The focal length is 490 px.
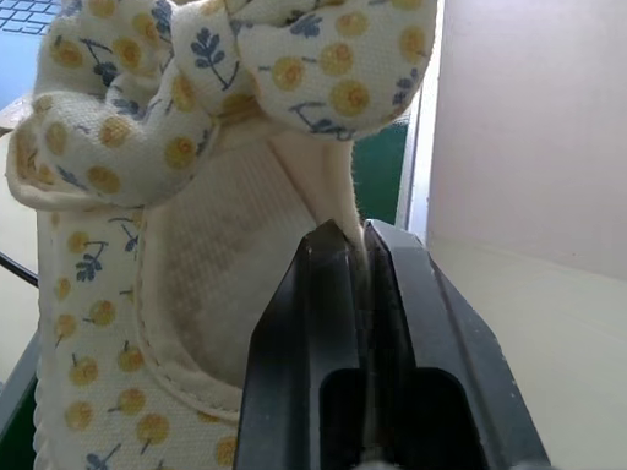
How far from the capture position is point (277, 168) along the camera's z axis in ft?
0.361

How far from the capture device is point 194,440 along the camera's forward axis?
82 millimetres

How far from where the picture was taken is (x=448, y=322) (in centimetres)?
6.6

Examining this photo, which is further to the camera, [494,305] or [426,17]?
[494,305]

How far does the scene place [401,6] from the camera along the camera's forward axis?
0.061 m

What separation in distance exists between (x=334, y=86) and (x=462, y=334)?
0.037 metres

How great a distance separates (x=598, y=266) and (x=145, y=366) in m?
0.190

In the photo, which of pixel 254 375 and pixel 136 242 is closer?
pixel 254 375

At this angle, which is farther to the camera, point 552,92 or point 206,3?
point 552,92

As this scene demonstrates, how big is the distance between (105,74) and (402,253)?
0.192 ft

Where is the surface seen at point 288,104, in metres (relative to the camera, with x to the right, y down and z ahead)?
(-0.003, -0.018, 0.065)

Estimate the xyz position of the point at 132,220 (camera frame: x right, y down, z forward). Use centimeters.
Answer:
(-3.5, -0.3, 9.4)

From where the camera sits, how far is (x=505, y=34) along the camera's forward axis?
12.25 inches

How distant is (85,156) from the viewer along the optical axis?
0.240 ft

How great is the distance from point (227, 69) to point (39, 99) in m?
0.037

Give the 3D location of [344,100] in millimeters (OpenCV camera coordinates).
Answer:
(4, -18, 63)

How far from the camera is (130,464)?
3.23 inches

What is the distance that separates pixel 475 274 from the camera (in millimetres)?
199

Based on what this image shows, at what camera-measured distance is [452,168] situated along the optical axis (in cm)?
23.6

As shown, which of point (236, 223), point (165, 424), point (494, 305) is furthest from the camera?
point (494, 305)

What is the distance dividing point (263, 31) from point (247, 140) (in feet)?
0.070

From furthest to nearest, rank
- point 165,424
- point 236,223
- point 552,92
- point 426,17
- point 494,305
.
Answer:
point 552,92 > point 494,305 > point 236,223 > point 165,424 > point 426,17
